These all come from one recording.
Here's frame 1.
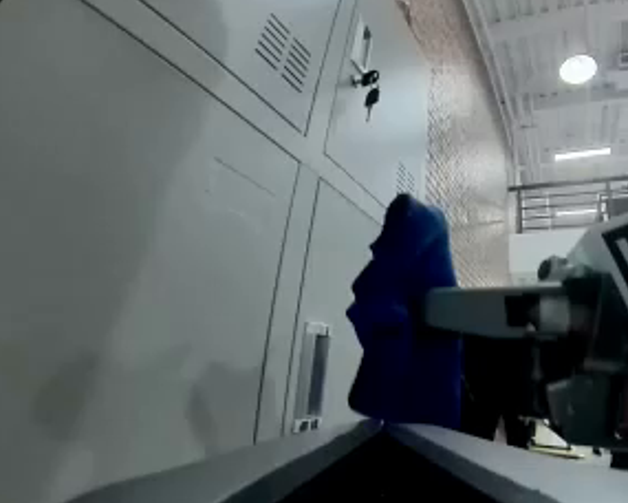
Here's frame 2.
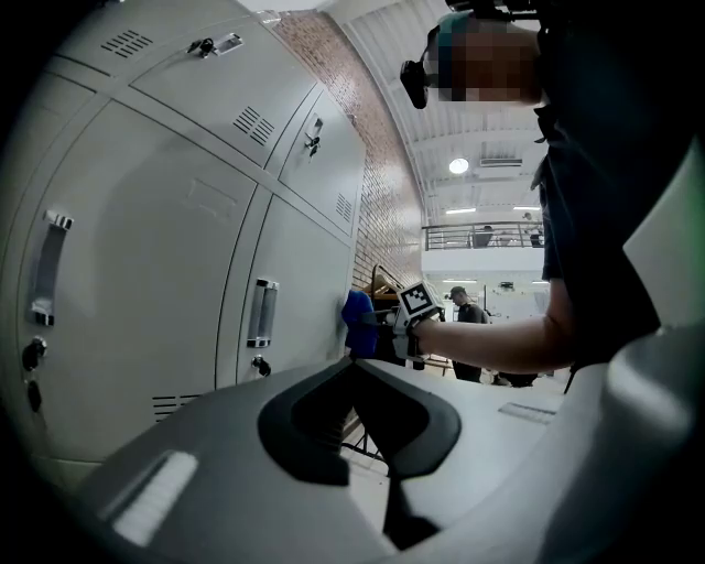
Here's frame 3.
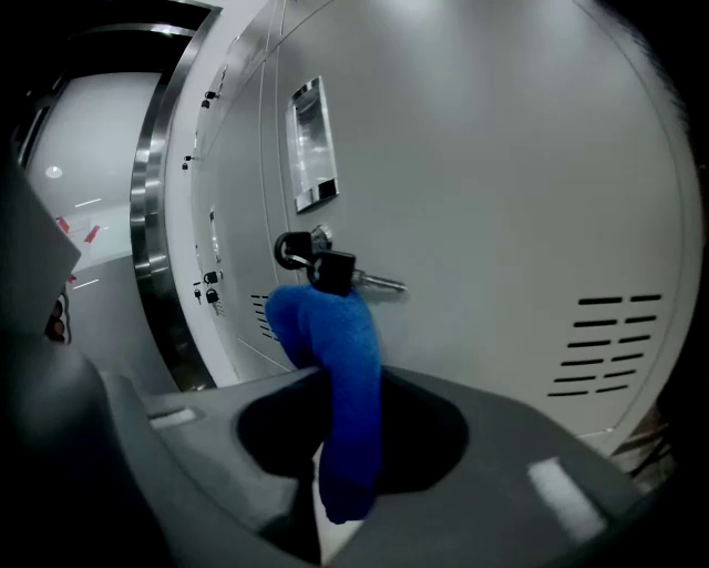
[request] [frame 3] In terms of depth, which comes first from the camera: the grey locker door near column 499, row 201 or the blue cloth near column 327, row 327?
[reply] The grey locker door
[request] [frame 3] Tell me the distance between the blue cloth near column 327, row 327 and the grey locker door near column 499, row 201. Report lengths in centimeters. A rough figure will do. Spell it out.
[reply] Eleven centimetres
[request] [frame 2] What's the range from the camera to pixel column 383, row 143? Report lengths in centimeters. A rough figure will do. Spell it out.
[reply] Two hundred thirteen centimetres
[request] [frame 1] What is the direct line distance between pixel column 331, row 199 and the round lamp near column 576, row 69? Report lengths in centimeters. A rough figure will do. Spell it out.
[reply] Five hundred thirteen centimetres
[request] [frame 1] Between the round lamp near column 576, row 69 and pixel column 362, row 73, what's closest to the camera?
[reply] Pixel column 362, row 73
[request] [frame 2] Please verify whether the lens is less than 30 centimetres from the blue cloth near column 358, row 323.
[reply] No
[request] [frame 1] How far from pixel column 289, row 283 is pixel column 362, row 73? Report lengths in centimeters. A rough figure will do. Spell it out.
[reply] Thirty-four centimetres
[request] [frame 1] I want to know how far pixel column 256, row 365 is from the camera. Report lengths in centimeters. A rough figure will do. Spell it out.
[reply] Twenty-six centimetres
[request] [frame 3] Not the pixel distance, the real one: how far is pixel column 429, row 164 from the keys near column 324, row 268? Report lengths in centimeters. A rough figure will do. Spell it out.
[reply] Eight centimetres
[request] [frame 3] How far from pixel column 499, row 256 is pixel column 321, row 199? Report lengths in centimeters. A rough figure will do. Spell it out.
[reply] Eleven centimetres
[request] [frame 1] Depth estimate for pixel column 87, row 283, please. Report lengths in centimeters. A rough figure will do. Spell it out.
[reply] Seventeen centimetres
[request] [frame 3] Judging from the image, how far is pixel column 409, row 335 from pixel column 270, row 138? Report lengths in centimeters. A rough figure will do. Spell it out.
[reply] Twenty centimetres
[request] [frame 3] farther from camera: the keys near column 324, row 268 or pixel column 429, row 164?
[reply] The keys near column 324, row 268
